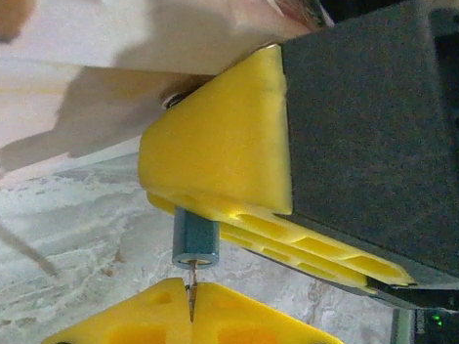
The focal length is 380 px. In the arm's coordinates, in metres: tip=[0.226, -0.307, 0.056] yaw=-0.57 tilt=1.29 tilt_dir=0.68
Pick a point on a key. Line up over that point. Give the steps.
Key: at (189, 301)
Where the gripper would land: (191, 305)
Gap right in the image ≈ -0.010 m
Gap up in the image ≈ -0.004 m
Image right, in the arm's axes = (cos(yaw), sin(yaw)) = (cos(-0.57), sin(-0.57)) = (0.842, -0.540)
Image up, in the arm's axes = (-sin(yaw), cos(yaw)) = (0.540, 0.842)
Move = gap right × image right + gap up × image up = -0.010 × (0.842, -0.540) + (-0.004) × (0.540, 0.842) = (-0.011, 0.002) m
Goal = tip + move = (0.226, -0.307) + (-0.011, 0.002) = (0.215, -0.305) m
Distance to move = √((-0.011)² + 0.002²) = 0.011 m
Lined up before moving (within 0.02 m)? 0.011 < 0.02, so yes
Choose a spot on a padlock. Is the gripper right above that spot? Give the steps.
Padlock: at (194, 239)
Where the gripper would land: (191, 305)
Gap right in the image ≈ -0.007 m
Gap up in the image ≈ 0.012 m
Image right, in the arm's axes = (cos(yaw), sin(yaw)) = (cos(-0.57), sin(-0.57)) = (0.842, -0.540)
Image up, in the arm's axes = (-sin(yaw), cos(yaw)) = (0.540, 0.842)
Move = gap right × image right + gap up × image up = -0.007 × (0.842, -0.540) + 0.012 × (0.540, 0.842) = (0.001, 0.014) m
Goal = tip + move = (0.226, -0.307) + (0.001, 0.014) = (0.227, -0.293) m
Distance to move = √(0.001² + 0.014²) = 0.014 m
Lined up (within 0.02 m)? 0.014 < 0.02, so yes
